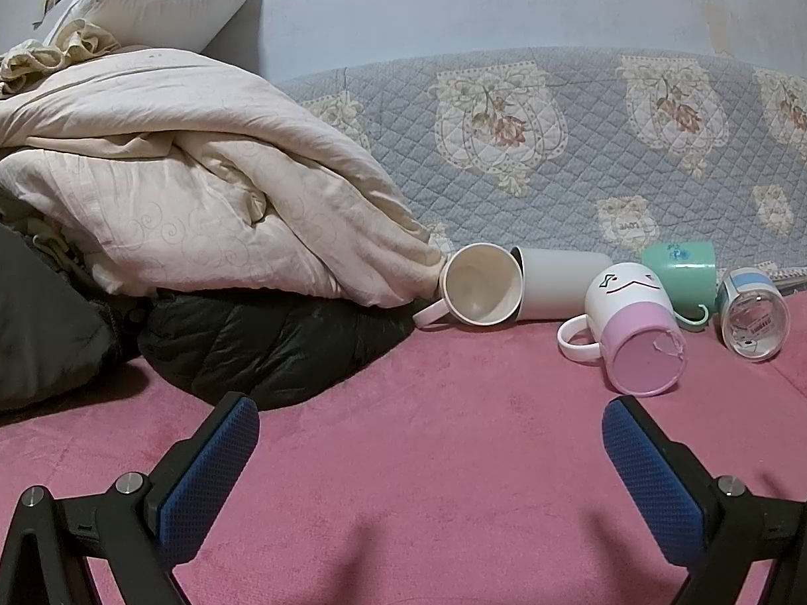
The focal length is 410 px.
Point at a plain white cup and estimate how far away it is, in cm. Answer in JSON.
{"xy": [482, 282], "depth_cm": 41.1}
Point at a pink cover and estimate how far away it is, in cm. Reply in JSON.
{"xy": [434, 527], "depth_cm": 17.2}
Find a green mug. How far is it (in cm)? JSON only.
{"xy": [685, 268], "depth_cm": 37.4}
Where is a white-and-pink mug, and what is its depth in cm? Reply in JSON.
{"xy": [629, 318], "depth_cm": 26.7}
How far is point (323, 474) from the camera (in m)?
0.214
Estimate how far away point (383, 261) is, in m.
0.376
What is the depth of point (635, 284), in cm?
29.7
